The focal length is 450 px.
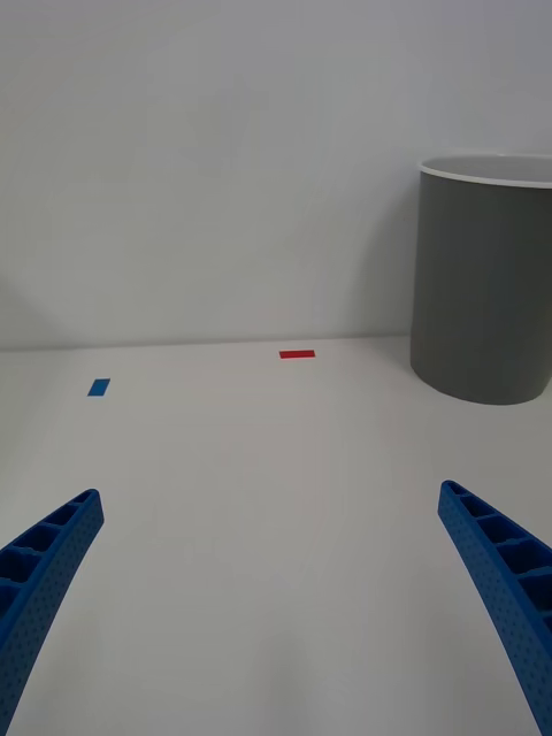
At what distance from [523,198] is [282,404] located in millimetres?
297

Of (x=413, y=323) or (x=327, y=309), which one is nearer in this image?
(x=413, y=323)

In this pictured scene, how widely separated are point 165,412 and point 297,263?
9.82 inches

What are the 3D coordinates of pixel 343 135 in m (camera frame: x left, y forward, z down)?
(-0.077, 0.501, -0.262)

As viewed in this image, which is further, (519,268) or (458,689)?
(519,268)

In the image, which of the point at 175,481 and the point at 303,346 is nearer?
the point at 175,481

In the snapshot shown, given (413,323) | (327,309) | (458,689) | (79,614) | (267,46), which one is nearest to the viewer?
(458,689)

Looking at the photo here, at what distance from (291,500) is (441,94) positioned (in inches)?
17.81

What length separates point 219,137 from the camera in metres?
0.50

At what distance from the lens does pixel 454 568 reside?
1.048 ft

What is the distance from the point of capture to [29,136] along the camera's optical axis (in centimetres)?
48.7

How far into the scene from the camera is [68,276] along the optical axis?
57.3 cm

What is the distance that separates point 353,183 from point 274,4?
0.624 feet

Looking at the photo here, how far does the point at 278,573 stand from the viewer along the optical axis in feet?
1.05

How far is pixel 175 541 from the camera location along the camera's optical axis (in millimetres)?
346

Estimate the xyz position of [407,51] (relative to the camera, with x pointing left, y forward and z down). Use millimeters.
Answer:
(-137, 462, -330)

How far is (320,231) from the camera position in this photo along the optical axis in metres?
0.56

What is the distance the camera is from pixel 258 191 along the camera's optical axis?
1.734 ft

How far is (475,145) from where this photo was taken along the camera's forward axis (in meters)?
0.51

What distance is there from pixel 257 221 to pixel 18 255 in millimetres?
298

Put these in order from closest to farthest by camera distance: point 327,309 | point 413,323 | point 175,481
point 175,481
point 413,323
point 327,309

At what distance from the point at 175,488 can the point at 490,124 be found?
513 mm

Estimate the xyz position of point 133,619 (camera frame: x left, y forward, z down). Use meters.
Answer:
(0.092, 0.295, 0.164)
